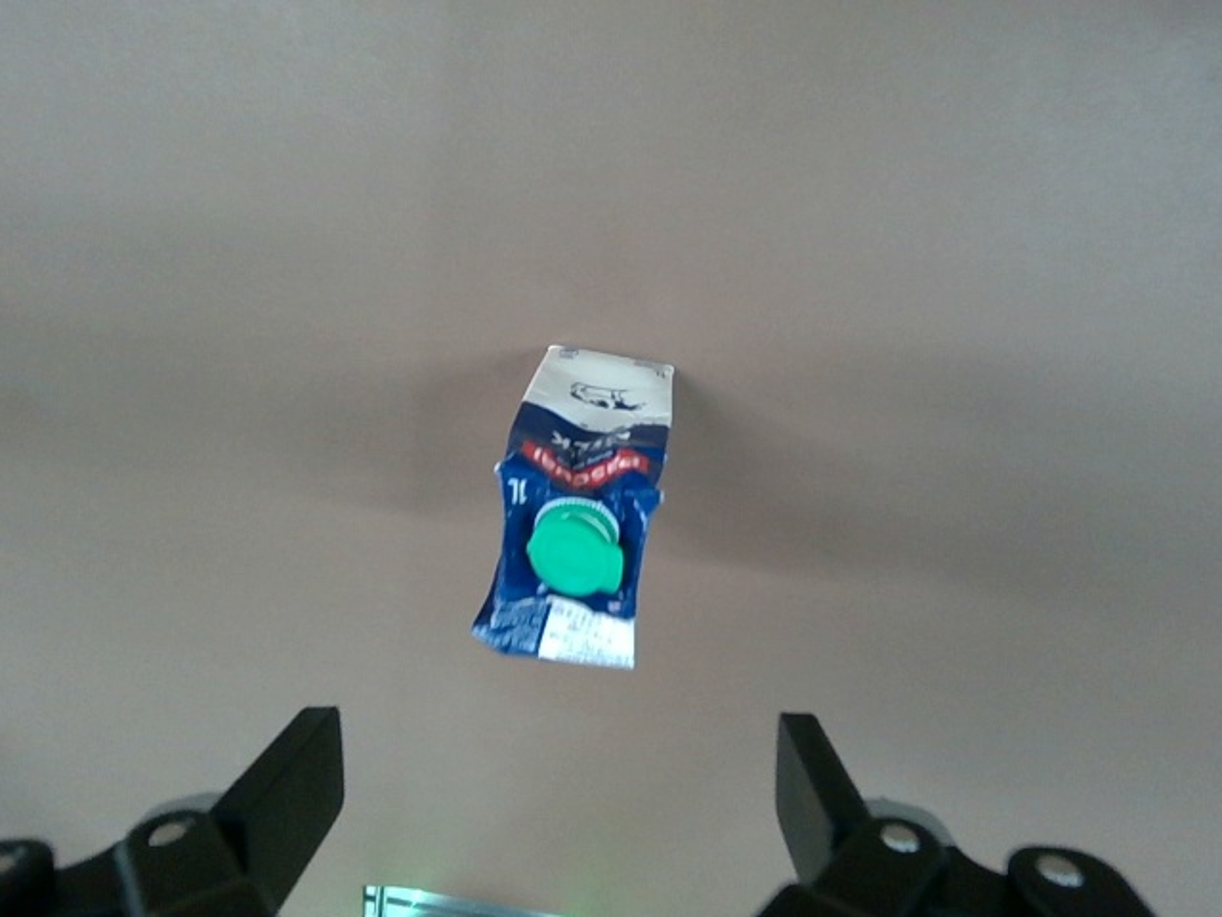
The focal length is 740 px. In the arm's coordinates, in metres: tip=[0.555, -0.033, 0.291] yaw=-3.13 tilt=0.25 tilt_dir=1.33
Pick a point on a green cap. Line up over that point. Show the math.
Green cap: pixel (575, 553)
Spot straight below the gripper: (598, 539)
Offset right in the picture ~ -0.008 m
Offset up in the picture ~ -0.006 m
Picture right, in the arm's axes = (cos(yaw), sin(yaw)) = (cos(-3.13), sin(-3.13)) = (-1.000, -0.012)
Picture up, in the arm's axes = (-sin(yaw), cos(yaw)) = (0.012, -1.000)
Move = offset right * picture right + offset up * picture up = -0.008 * (-1.000, -0.012) + (-0.006) * (0.012, -1.000) = (0.008, 0.006) m
Target = tip + move = (0.555, -0.033) + (0.008, 0.006) = (0.563, -0.027) m
Length of the move = sqrt(0.008**2 + 0.006**2) = 0.010 m
Lined up before the move (within 0.02 m)? 0.010 < 0.02, so yes
